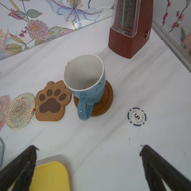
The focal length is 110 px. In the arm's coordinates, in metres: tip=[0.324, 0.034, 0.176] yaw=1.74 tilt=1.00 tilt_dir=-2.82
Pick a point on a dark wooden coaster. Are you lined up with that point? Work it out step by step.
Dark wooden coaster: pixel (105, 102)
Going straight down, the gripper lands at: (104, 152)
Offset right in the picture ≈ 0.014 m
Offset up in the picture ≈ 0.106 m
Picture right, in the arm's axes = (cos(yaw), sin(yaw)) = (cos(1.74), sin(1.74)) = (-0.168, 0.986)
Picture up, in the arm's axes = (-sin(yaw), cos(yaw)) = (-0.986, -0.168)
Move = offset right × picture right + offset up × picture up = 0.014 × (-0.168, 0.986) + 0.106 × (-0.986, -0.168) = (-0.107, -0.004) m
Target = tip + move = (0.324, 0.034) + (-0.107, -0.004) = (0.217, 0.030) m
Length of the move = √((-0.107)² + (-0.004)²) = 0.107 m
Lined up (within 0.02 m)? 0.107 ≥ 0.02, so no
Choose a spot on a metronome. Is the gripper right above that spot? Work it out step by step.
Metronome: pixel (127, 33)
Going straight down, the gripper lands at: (104, 152)
Offset right in the picture ≈ 0.091 m
Offset up in the picture ≈ 0.259 m
Picture right, in the arm's axes = (cos(yaw), sin(yaw)) = (cos(1.74), sin(1.74)) = (-0.168, 0.986)
Picture up, in the arm's axes = (-sin(yaw), cos(yaw)) = (-0.986, -0.168)
Move = offset right × picture right + offset up × picture up = 0.091 × (-0.168, 0.986) + 0.259 × (-0.986, -0.168) = (-0.271, 0.046) m
Target = tip + move = (0.324, 0.034) + (-0.271, 0.046) = (0.053, 0.080) m
Length of the move = √((-0.271)² + 0.046²) = 0.275 m
Lined up (within 0.02 m)? 0.275 ≥ 0.02, so no
